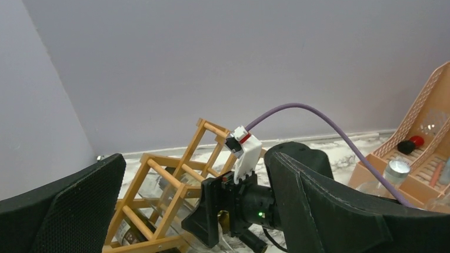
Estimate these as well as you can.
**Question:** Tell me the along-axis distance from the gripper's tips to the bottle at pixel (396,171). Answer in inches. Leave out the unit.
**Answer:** 5.3

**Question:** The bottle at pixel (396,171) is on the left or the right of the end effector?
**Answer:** right

